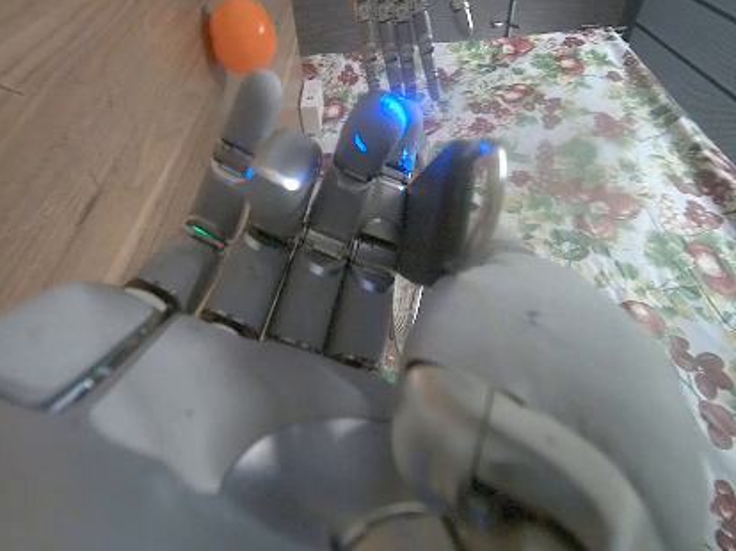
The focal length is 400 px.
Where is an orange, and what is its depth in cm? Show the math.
Location: (244, 41)
Opposite edges: (211, 45), (271, 23)
Span in pixels = √((271 − 211)² + (45 − 23)²) = 64 px
True span ≈ 6.9 cm
Distance = focal length × true span ÷ span in pixels = 400 × 6.9 ÷ 64 = 43.1 cm
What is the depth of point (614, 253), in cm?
63.8
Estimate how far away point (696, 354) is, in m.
0.529
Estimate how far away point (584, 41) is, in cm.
104.5
